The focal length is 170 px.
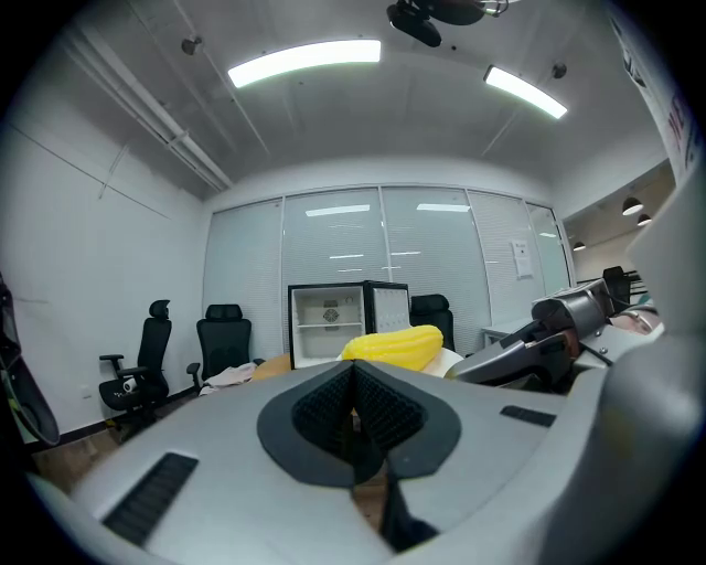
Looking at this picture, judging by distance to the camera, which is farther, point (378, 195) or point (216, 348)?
point (378, 195)

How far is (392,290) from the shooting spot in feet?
3.085

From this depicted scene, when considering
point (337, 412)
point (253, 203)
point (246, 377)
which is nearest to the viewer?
point (337, 412)

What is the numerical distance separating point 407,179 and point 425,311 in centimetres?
148.9

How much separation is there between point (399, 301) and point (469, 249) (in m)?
1.196

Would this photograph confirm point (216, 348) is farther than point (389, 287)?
Yes

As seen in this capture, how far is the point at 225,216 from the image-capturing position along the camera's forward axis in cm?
173.0

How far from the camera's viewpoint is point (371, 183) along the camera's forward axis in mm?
1704

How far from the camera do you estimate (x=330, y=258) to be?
5.189ft

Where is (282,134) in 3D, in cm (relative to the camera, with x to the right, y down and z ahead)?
(-101.8, -214.0, 185.5)

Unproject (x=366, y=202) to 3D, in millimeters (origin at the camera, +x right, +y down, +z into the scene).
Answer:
(149, -834, 1676)

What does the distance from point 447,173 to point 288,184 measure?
1.957 metres

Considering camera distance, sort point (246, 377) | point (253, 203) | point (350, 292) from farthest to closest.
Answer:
point (253, 203) > point (246, 377) > point (350, 292)

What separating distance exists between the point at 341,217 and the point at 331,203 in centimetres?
21.8

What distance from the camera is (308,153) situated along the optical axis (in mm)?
1827

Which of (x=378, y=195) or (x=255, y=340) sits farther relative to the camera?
(x=378, y=195)

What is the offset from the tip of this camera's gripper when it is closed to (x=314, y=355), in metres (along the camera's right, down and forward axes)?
(-0.237, 0.403, 0.831)

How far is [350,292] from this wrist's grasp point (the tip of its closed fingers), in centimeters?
79.3

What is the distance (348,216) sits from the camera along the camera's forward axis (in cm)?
165.5

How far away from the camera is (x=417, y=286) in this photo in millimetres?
1505

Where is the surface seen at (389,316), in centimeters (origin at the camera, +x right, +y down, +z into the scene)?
(20.1, 19.4, 87.9)

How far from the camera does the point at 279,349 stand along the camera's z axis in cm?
144.0

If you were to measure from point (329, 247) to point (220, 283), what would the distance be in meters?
1.305

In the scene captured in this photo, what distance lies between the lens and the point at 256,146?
186.2 cm

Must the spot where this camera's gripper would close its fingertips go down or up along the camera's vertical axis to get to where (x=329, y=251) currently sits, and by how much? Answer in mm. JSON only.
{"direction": "up", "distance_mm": 341}

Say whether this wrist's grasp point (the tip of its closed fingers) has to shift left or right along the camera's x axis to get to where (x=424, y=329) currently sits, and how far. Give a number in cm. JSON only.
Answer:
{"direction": "right", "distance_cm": 7.8}

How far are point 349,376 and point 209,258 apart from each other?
2341 millimetres
